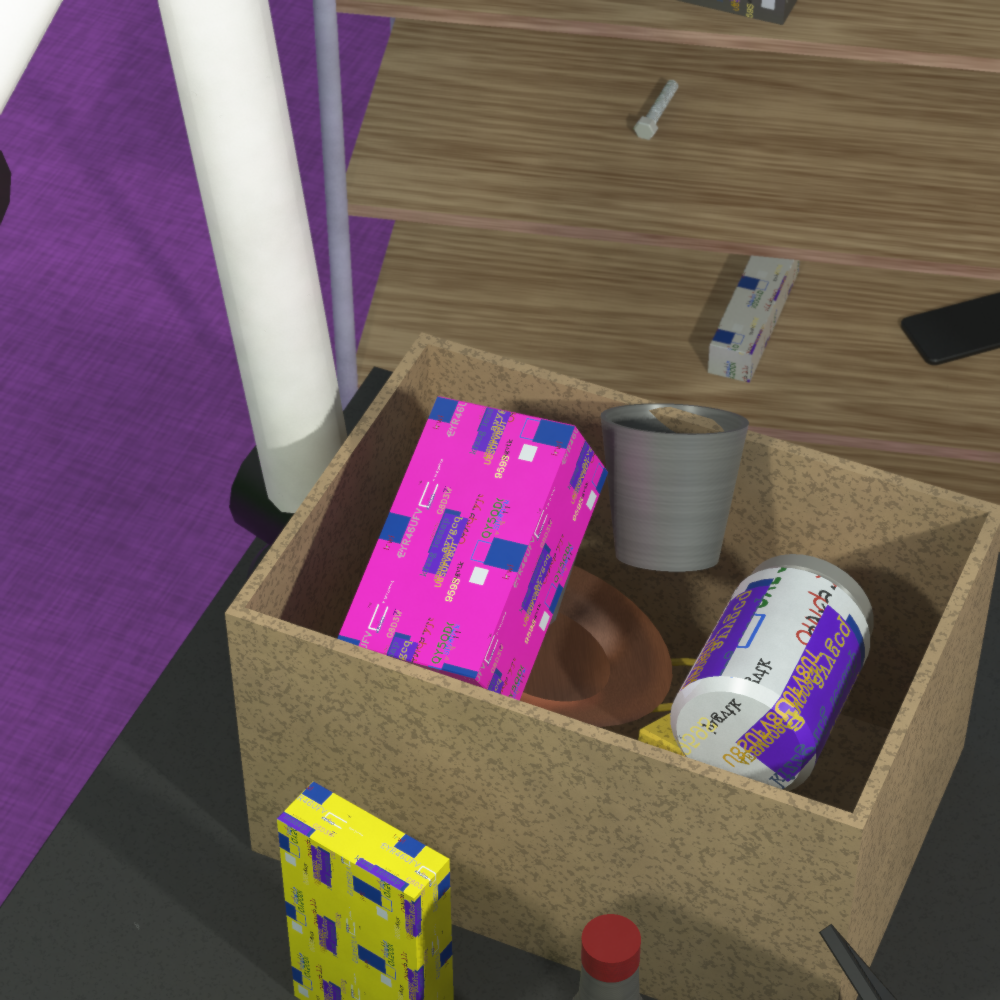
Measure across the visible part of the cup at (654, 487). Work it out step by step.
Actual size ≈ 7.4 cm
Endpoints: (608, 487), (734, 487)
Size in pixels = 734 − 608 = 126 px
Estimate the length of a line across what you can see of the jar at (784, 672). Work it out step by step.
Actual size ≈ 8.4 cm
Endpoints: (710, 636), (844, 701)
Size in pixels = √((844 − 710)² + (701 − 636)²) = 149 px
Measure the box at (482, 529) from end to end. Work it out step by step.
Actual size ≈ 16.0 cm
Endpoints: (428, 669), (527, 415)
Size in pixels = √((527 − 428)² + (669 − 415)²) = 273 px
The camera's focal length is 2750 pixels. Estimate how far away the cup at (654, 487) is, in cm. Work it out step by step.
Depth = focal length × actual size / size in pixels = 2750 × 7.4 / 126 = 161.5 cm
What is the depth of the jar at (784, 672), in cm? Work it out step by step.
Depth = focal length × actual size / size in pixels = 2750 × 8.4 / 149 = 155.0 cm
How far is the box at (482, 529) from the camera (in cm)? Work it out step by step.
Depth = focal length × actual size / size in pixels = 2750 × 16.0 / 273 = 161.2 cm
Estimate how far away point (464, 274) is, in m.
2.831
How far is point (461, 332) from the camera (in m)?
2.768
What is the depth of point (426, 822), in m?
1.613
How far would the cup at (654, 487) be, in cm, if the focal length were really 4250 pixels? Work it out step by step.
Depth = focal length × actual size / size in pixels = 4250 × 7.4 / 126 = 249.6 cm
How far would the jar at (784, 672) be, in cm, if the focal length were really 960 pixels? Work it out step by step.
Depth = focal length × actual size / size in pixels = 960 × 8.4 / 149 = 54.1 cm
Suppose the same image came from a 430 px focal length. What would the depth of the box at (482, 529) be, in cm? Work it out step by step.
Depth = focal length × actual size / size in pixels = 430 × 16.0 / 273 = 25.2 cm
